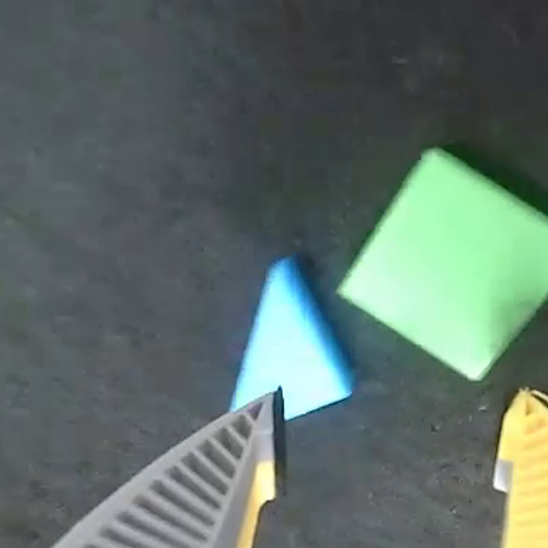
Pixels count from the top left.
<question>How wide should I open the fingers to get around the green square block? No need to be exact.</question>
<answer>38 mm</answer>
<question>Work out how far the green square block is from the camera's viewpoint. No need to be exact.</question>
<answer>140 mm</answer>
<question>What's the depth to the small blue triangle? No need to be exact.</question>
<answer>163 mm</answer>
